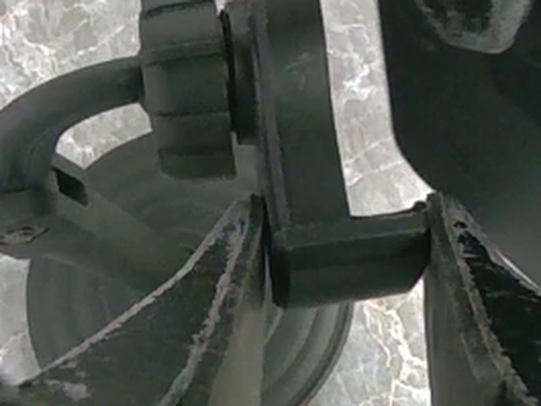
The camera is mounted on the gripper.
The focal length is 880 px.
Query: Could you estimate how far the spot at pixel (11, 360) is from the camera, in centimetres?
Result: Approximately 32.6 centimetres.
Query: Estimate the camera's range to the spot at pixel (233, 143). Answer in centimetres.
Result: Estimated at 14.4 centimetres.
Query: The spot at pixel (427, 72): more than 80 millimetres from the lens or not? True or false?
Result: true
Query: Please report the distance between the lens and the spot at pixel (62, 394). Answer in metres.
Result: Around 0.075 metres.
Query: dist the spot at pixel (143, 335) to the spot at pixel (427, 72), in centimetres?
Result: Around 8.0 centimetres.
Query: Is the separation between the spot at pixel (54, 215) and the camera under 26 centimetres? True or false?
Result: true
